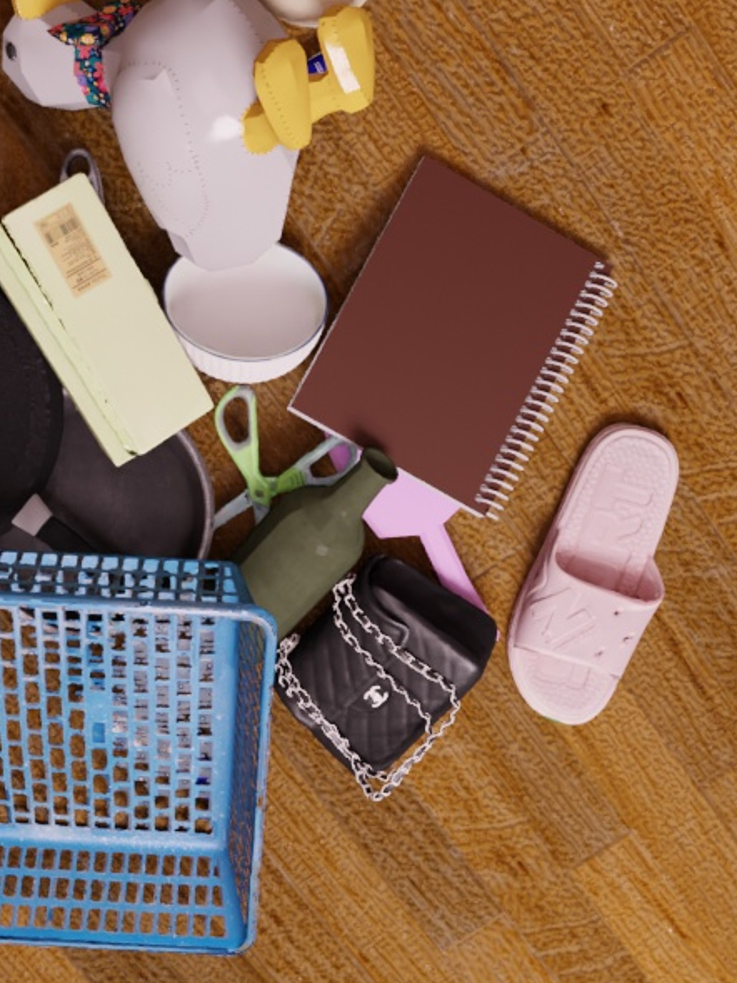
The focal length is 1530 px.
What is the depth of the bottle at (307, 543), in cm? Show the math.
Opposite edges: (386, 456), (252, 601)
Real span parallel to the image plane ~ 14.4 cm
Apparent span = sqrt((386 - 252)**2 + (601 - 456)**2) = 197 px
Depth = focal length * real span / apparent span = 1530 * 14.4 / 197 = 111.8 cm
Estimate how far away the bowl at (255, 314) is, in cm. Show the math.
Opposite edges: (164, 309), (328, 309)
Real span parallel to the image plane ~ 11.8 cm
Apparent span = 328 - 164 = 164 px
Depth = focal length * real span / apparent span = 1530 * 11.8 / 164 = 110.1 cm
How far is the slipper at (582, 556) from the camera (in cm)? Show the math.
Opposite edges: (662, 435), (537, 714)
Real span parallel to the image plane ~ 23.1 cm
Apparent span = sqrt((662 - 537)**2 + (714 - 435)**2) = 306 px
Depth = focal length * real span / apparent span = 1530 * 23.1 / 306 = 115.5 cm
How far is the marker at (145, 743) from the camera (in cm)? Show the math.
Opposite edges: (84, 738), (213, 738)
Real span parallel to the image plane ~ 10.2 cm
Apparent span = 213 - 84 = 129 px
Depth = focal length * real span / apparent span = 1530 * 10.2 / 129 = 121.0 cm
